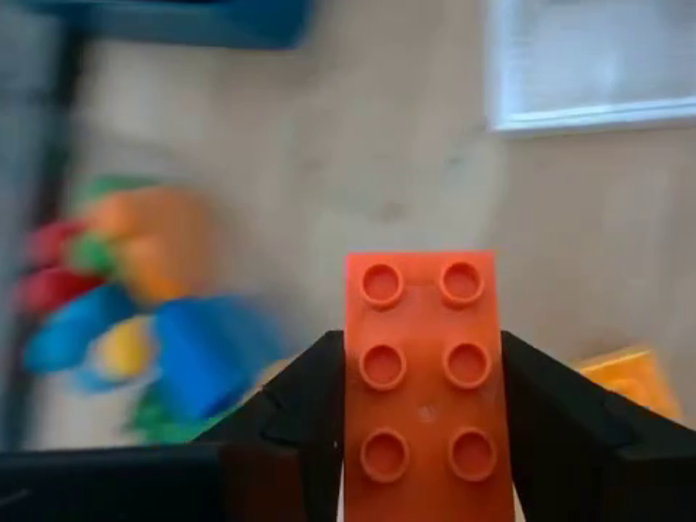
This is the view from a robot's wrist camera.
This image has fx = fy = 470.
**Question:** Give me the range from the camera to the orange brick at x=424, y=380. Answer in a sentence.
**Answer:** The orange brick at x=424, y=380 lies at roughly 90 mm from the camera.

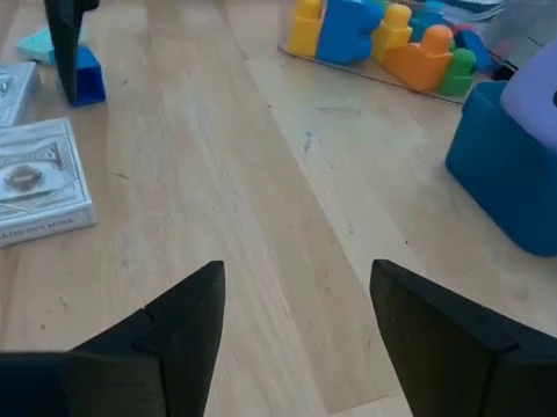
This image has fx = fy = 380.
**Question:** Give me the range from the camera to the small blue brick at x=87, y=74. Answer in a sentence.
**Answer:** The small blue brick at x=87, y=74 lies at roughly 293 mm from the camera.

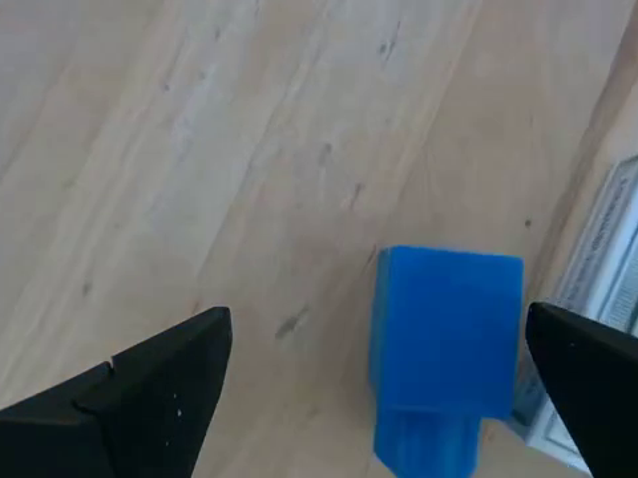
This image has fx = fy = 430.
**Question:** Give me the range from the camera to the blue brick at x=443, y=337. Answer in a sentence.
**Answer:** The blue brick at x=443, y=337 lies at roughly 101 mm from the camera.

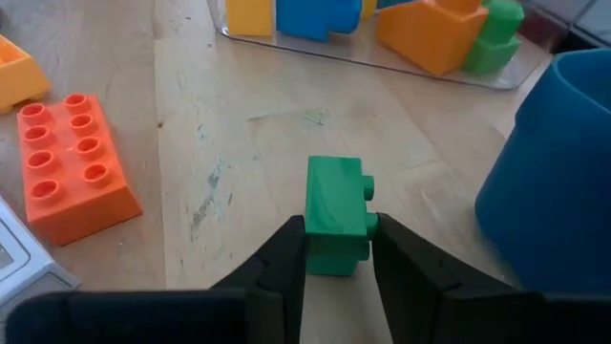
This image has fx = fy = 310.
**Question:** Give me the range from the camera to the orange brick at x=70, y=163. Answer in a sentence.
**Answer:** The orange brick at x=70, y=163 lies at roughly 120 mm from the camera.

